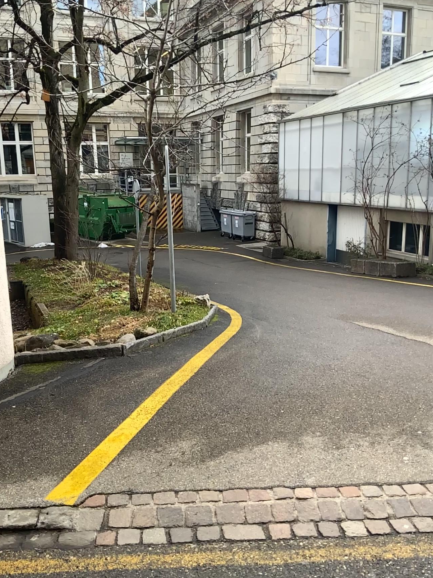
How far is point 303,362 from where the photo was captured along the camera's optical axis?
16.2 ft

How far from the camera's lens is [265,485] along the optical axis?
2.80m

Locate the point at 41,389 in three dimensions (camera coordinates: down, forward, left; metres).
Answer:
(0.76, 4.07, 1.32)

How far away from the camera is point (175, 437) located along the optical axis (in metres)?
3.30

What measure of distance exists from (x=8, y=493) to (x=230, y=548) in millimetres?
1147

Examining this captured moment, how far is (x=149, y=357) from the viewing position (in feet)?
16.3

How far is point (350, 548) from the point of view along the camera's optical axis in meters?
2.38

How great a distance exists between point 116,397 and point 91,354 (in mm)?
1171

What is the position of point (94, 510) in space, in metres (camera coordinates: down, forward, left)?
(1.05, 2.58, 0.58)

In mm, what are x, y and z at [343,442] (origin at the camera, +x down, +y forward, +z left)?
(919, 3250, -761)

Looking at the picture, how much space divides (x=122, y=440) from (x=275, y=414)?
1.06m

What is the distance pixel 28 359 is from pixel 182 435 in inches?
83.0

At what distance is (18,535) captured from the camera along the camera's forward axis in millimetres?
2425

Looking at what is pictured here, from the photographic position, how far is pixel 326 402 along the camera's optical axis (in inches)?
154

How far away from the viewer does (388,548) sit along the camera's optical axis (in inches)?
94.0

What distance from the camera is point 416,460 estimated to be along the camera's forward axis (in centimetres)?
304

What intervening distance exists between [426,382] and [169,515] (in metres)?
2.65
